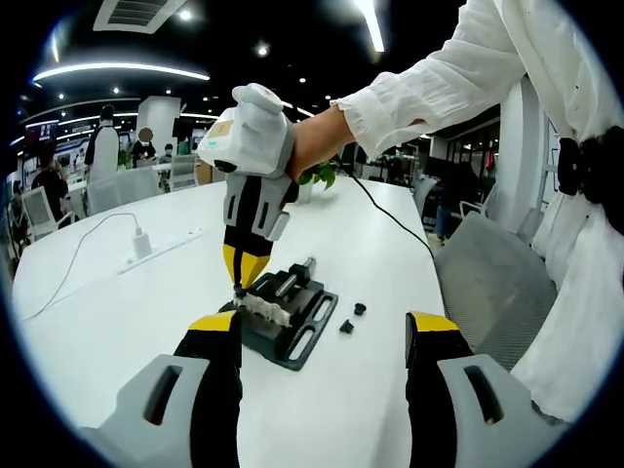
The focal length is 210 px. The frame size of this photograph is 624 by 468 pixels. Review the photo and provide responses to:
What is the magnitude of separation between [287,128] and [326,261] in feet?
1.02

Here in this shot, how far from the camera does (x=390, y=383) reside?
17.4 cm

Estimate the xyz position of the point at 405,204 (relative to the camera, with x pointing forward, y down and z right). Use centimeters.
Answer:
(107.2, -13.3, 47.7)

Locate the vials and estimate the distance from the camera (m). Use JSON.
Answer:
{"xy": [264, 305], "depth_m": 0.222}

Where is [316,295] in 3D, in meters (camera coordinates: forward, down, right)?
(0.294, 0.100, -0.004)

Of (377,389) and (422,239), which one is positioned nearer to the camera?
(377,389)

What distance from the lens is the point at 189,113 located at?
4.58 meters

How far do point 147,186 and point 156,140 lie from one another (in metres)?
5.15

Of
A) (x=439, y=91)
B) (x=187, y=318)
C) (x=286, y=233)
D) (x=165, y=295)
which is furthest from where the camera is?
(x=286, y=233)

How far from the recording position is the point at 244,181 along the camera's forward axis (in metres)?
0.20

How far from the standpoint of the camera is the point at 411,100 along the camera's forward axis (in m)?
0.17

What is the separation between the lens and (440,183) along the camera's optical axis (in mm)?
2610

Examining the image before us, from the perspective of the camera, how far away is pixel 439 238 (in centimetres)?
254.2

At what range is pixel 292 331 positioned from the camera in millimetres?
225

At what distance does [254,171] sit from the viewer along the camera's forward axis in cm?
17.2

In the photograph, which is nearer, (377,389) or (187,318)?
(377,389)

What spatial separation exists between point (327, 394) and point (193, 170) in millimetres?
3420

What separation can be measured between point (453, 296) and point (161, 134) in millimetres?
6541
